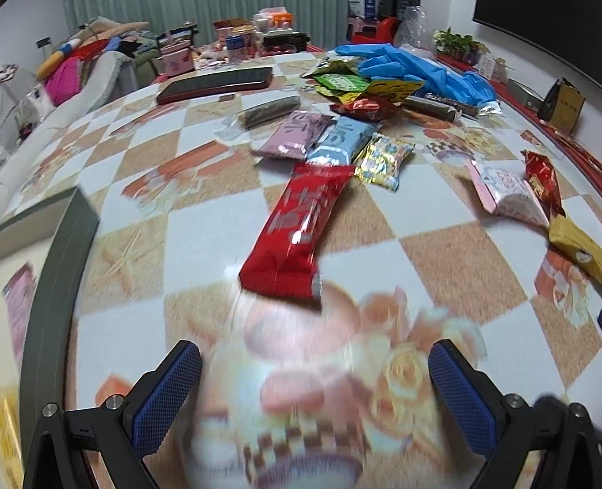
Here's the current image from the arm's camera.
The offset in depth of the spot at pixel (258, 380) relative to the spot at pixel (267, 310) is -0.8 inches.
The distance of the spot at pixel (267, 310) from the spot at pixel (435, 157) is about 7.0 inches.
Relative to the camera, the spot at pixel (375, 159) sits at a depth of 7.0 inches.
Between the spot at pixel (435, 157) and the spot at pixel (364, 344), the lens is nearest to the spot at pixel (364, 344).
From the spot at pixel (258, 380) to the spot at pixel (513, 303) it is 5.5 inches.
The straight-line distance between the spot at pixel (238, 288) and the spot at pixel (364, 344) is 2.6 inches.
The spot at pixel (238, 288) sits 5.1 inches from the camera.
